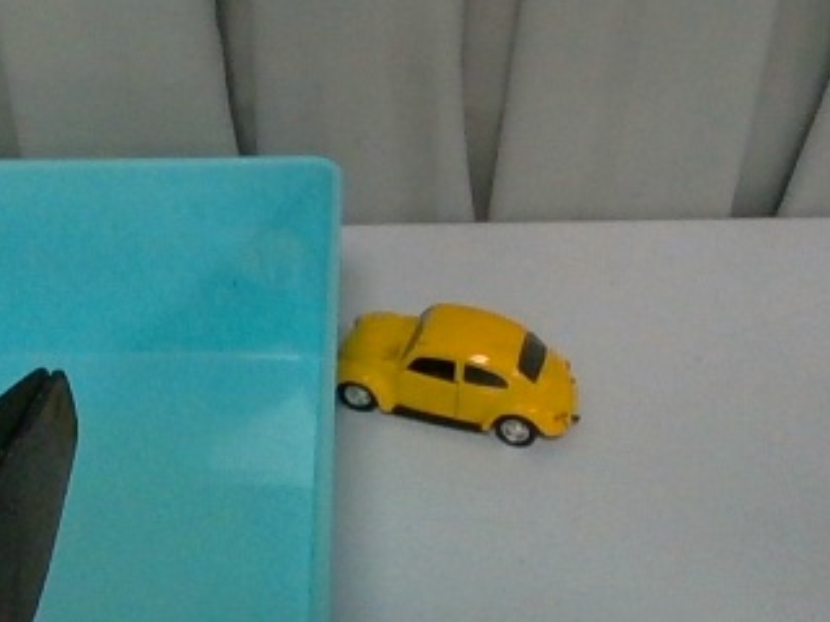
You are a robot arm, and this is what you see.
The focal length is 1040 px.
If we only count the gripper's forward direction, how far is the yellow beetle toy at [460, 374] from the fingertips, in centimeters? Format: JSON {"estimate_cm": 24.8}
